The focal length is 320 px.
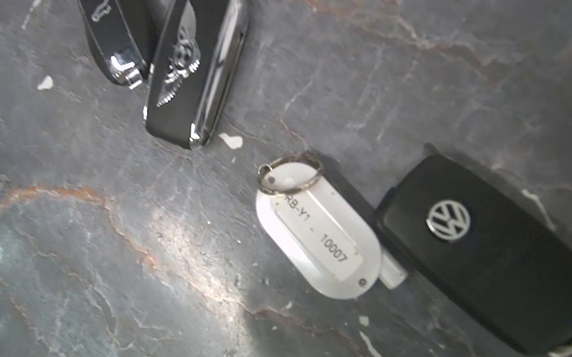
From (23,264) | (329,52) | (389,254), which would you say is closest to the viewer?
(389,254)

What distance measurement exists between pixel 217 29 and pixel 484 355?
0.494 feet

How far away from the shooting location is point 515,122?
0.401 feet

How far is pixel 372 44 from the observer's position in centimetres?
13.4

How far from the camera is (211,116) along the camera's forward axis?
135mm

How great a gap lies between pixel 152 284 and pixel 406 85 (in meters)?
0.137

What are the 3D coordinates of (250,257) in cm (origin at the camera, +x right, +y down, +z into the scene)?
(-1.6, 3.2, 13.6)

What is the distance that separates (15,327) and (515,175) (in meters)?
0.246

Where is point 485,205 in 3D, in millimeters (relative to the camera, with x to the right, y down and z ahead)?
(62, 8, 107)

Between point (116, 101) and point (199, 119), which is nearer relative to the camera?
point (199, 119)

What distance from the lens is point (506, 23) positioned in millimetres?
126

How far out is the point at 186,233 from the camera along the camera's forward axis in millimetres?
142

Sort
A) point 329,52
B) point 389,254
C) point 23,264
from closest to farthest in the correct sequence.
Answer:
1. point 389,254
2. point 329,52
3. point 23,264

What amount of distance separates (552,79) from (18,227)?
252 millimetres

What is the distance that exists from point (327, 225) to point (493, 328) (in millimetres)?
59

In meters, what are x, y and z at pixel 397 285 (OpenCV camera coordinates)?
(0.042, 0.039, 0.124)

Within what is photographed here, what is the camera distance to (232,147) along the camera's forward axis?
142 mm

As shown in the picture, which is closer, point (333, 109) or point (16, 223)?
point (333, 109)

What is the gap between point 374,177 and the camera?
12.9cm

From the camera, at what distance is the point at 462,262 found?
0.105 m

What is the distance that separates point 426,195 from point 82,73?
0.569 feet

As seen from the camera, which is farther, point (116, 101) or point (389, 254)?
point (116, 101)

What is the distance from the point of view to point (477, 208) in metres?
0.107
